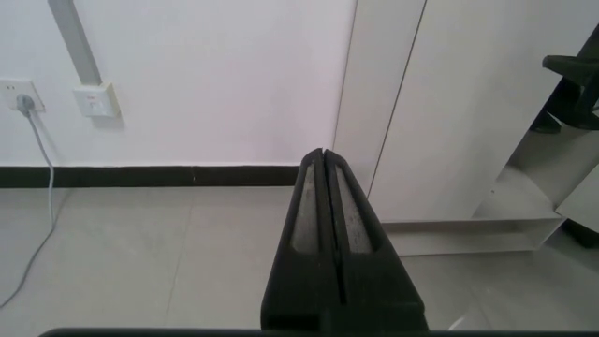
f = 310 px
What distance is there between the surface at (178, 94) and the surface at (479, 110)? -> 68 cm.
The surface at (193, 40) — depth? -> 71 cm.
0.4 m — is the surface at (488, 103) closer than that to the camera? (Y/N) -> N.
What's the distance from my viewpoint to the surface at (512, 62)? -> 48 cm.
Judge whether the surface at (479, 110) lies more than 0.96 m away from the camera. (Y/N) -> N.
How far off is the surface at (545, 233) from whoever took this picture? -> 84 cm.
